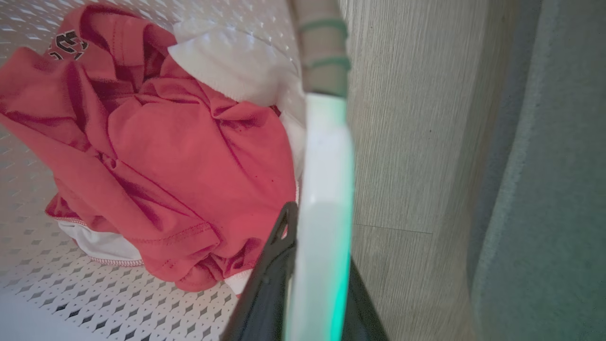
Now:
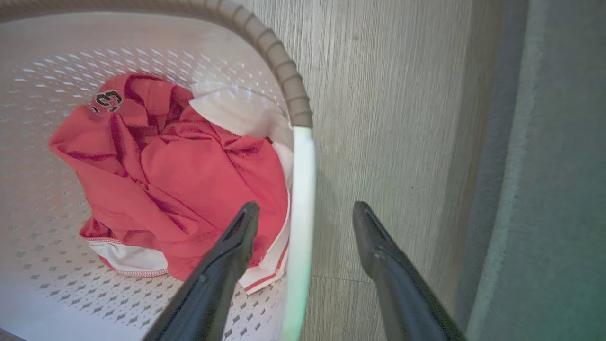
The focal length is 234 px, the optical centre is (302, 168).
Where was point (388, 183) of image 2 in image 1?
[406, 126]
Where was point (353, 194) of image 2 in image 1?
[370, 138]
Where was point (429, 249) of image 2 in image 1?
[443, 193]
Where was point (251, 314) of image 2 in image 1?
hidden
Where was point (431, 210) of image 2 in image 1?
[448, 154]
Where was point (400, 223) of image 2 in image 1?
[416, 167]
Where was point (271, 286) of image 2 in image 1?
hidden
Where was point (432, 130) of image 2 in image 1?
[454, 72]
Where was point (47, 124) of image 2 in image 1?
hidden
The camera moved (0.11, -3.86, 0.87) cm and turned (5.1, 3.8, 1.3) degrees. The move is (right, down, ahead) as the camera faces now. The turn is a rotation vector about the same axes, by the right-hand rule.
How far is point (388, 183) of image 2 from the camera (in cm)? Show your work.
In image 1: (406, 126)
Lens distortion: small
Corrected for the turn = (406, 126) rotated by (-5.1, -3.8, -1.3) degrees = (386, 146)
Parallax in y = 146 - 183 = -37 px
Pixels from centre = 146 - 168 = -22 px
Depth = (focal length × move down - pixels from centre × move ahead) / parallax = (234 × (-3.86) - (-22) × 0.87) / (-37) = (-903.24 - (-19.14)) / (-37) = -884.1 / (-37) = 23.9 cm
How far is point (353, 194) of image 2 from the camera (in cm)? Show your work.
In image 1: (370, 138)
Lens distortion: small
Corrected for the turn = (370, 138) rotated by (-5.1, -3.8, -1.3) degrees = (353, 158)
Parallax in y = 158 - 194 = -36 px
Pixels from centre = 158 - 168 = -10 px
Depth = (focal length × move down - pixels from centre × move ahead) / parallax = (234 × (-3.86) - (-10) × 0.87) / (-36) = (-903.24 - (-8.7)) / (-36) = -894.54 / (-36) = 24.8 cm
